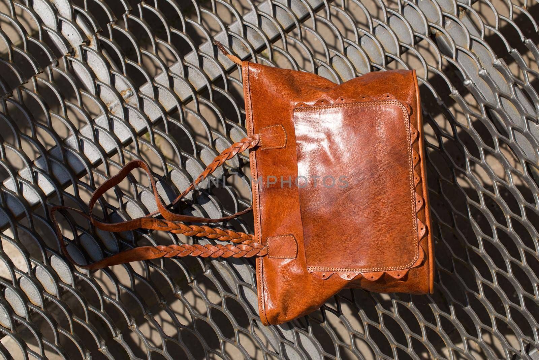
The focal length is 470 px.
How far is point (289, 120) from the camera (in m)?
0.681
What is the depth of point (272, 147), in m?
0.688
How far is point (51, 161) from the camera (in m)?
0.720
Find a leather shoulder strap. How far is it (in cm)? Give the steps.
Position in the image: (169, 221)
Opposite edges: (56, 231), (250, 208)
Size in pixels = √((250 - 56)² + (231 - 208)²) = 195 px
Real size ≈ 29.8 cm
Depth = focal length · real size / size in pixels = 470 · 29.8 / 195 = 71.8 cm
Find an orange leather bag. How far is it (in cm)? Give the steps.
Position in the image: (315, 191)
Opposite edges: (72, 262), (422, 157)
Size in pixels = √((422 - 72)² + (262 - 157)²) = 365 px
Real size ≈ 51.9 cm
Depth = focal length · real size / size in pixels = 470 · 51.9 / 365 = 66.8 cm
